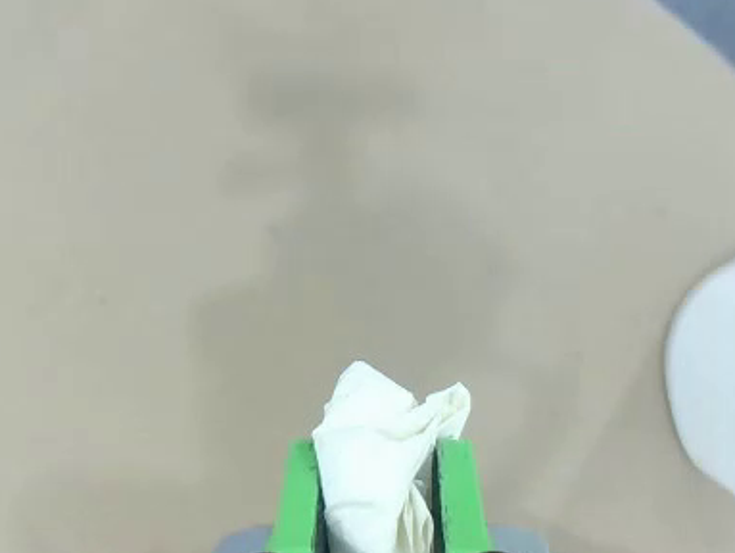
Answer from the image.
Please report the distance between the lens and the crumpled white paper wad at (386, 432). 13.9cm.
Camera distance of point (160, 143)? 31.5cm.
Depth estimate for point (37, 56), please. 30.5cm.
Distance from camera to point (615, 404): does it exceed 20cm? Yes.
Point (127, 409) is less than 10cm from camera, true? No.
